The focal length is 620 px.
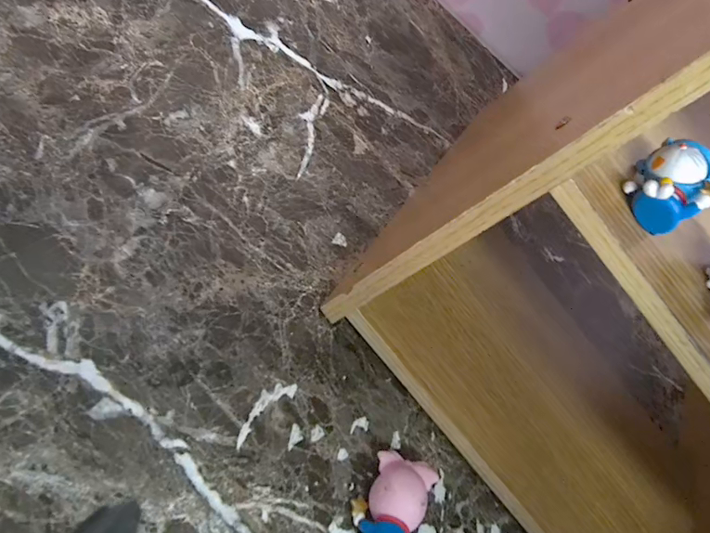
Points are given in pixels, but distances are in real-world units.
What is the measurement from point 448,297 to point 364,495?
119mm

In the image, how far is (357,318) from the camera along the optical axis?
1.165 ft

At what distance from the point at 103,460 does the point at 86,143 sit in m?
0.138

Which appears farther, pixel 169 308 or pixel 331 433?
pixel 331 433

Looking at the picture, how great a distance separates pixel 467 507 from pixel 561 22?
428 mm

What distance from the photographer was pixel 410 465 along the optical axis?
0.339 meters

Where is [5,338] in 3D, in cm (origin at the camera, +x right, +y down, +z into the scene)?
(-13.6, 2.4, 27.4)

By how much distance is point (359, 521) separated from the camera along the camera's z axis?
326 millimetres

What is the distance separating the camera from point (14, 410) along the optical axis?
0.880 feet

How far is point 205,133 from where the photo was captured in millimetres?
360

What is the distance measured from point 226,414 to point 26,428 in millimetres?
81

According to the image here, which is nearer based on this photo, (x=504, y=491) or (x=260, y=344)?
(x=260, y=344)

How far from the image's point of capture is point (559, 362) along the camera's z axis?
0.438 m

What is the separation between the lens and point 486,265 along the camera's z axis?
0.428 meters

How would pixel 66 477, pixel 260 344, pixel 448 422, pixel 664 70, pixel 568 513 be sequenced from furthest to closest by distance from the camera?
pixel 568 513 → pixel 448 422 → pixel 260 344 → pixel 66 477 → pixel 664 70

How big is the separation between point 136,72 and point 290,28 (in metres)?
0.123

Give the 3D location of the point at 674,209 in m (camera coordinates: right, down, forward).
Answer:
(0.133, -0.022, 0.243)

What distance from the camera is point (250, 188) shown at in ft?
1.195

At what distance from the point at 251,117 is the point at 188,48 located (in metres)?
0.051

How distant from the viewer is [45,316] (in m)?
0.285

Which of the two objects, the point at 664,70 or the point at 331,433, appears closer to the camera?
the point at 664,70

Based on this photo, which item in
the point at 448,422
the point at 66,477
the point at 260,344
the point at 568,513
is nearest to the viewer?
the point at 66,477

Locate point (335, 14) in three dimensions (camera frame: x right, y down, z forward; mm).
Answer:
(-14, -180, 462)
